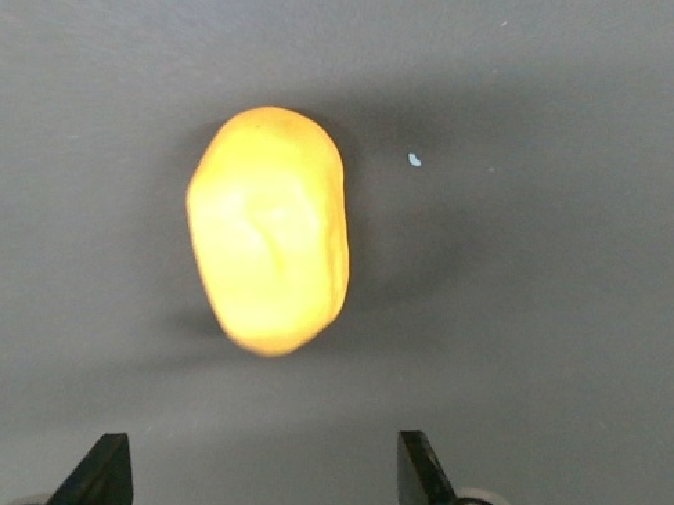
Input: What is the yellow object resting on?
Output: It is resting on a plain grey surface.
Input: Is the separation between the potato @ (266,228) and the camera under 30 cm?
Output: Yes.
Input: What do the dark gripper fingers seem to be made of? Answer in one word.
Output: Plastic
Input: What's the length of the vector from the potato @ (266,228) to the spot at (10,51) in cm? Roughly is fine.
Output: 12 cm.
Input: What's the distance to the spot at (552,480) from the camera position in cm? Roughly is fine.
Output: 31 cm.
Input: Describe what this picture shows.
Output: A smooth, rounded, yellow-orange object lies on a plain grey surface, with the two dark tips of a gripper visible at the bottom edge.
